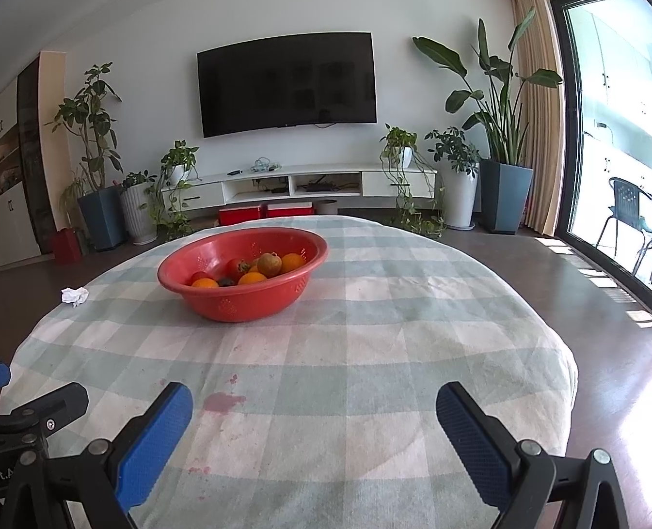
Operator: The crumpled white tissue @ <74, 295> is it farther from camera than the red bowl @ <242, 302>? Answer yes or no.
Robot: Yes
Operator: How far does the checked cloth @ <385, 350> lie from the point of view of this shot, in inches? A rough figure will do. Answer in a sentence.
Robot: In camera coordinates, the checked cloth @ <385, 350> has a depth of 10 in.
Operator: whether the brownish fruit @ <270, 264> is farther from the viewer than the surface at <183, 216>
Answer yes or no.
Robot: No
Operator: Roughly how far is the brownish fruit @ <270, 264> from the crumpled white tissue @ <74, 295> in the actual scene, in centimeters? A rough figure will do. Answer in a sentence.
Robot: The real-world distance between the brownish fruit @ <270, 264> and the crumpled white tissue @ <74, 295> is approximately 32 cm.
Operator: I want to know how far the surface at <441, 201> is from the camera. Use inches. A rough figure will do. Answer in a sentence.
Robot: The camera sees the surface at <441, 201> at a depth of 80 in.
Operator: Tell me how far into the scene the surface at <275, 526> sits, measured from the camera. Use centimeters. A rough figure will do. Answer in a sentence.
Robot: The surface at <275, 526> lies at roughly 11 cm from the camera.
